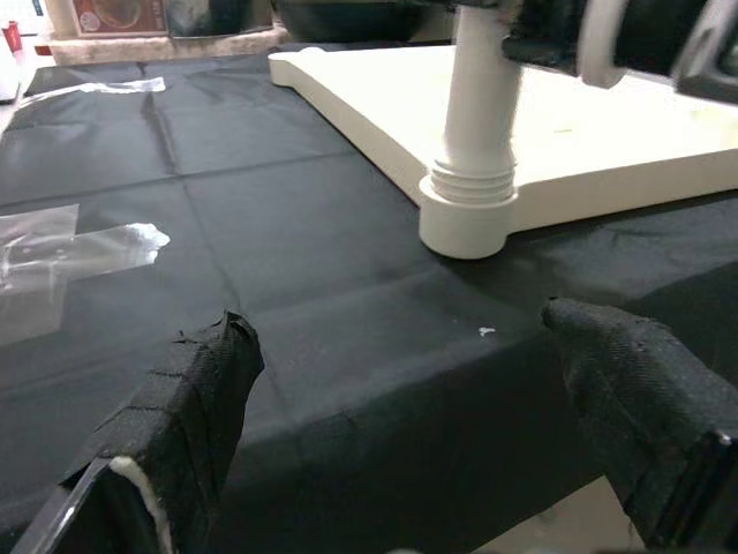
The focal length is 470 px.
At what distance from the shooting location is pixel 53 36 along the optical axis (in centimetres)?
101.7

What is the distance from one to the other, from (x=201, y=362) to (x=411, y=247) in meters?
0.22

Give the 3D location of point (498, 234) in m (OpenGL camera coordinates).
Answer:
(0.074, 0.026, -0.274)

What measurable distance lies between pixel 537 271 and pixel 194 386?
0.23 metres

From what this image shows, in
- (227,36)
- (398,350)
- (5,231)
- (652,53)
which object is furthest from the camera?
(227,36)

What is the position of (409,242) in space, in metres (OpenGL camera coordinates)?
(0.025, 0.023, -0.299)

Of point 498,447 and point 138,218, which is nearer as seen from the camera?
point 498,447

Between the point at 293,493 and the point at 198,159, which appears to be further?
the point at 198,159

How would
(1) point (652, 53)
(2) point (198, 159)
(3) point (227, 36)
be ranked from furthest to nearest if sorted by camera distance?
1. (3) point (227, 36)
2. (2) point (198, 159)
3. (1) point (652, 53)

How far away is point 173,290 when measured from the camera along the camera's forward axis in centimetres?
25.4

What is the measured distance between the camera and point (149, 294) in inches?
9.86

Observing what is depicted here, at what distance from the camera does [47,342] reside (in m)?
0.22

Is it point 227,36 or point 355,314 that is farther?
point 227,36

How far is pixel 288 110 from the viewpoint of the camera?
54.7cm

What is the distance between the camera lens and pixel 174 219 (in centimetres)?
32.1

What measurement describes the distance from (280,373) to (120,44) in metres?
1.13

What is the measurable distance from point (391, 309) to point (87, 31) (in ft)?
3.79

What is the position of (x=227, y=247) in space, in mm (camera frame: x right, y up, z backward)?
(-90, 20, -292)

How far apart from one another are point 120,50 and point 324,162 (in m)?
0.92

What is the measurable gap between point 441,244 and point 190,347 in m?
0.21

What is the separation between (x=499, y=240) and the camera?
27.8cm

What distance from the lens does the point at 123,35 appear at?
105.5 cm

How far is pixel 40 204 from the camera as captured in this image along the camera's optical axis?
338 mm
